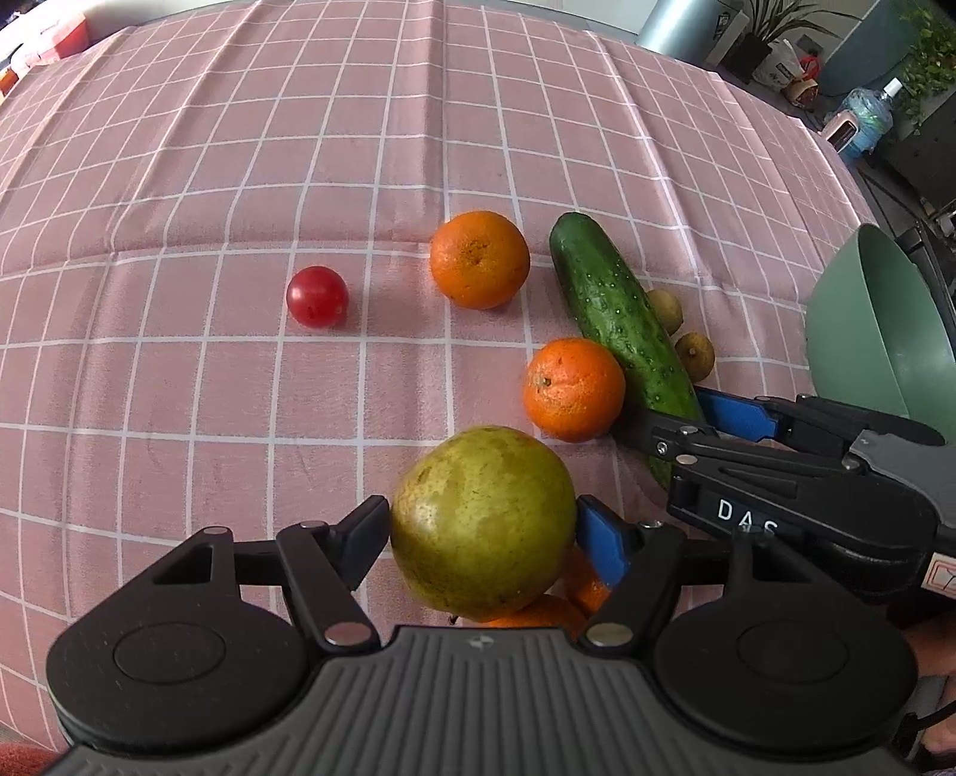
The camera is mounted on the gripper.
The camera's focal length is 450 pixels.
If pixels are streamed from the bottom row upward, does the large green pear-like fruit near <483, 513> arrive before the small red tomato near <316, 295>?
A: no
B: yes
B

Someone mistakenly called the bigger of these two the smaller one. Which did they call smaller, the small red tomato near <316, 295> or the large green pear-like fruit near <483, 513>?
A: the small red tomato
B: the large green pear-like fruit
B

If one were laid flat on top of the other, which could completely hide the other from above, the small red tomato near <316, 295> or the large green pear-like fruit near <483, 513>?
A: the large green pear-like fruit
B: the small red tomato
A

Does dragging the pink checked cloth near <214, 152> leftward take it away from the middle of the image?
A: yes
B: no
A

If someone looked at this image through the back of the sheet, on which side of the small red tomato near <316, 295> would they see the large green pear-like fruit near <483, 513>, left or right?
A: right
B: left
B

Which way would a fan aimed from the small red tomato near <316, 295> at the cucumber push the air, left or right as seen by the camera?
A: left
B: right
B

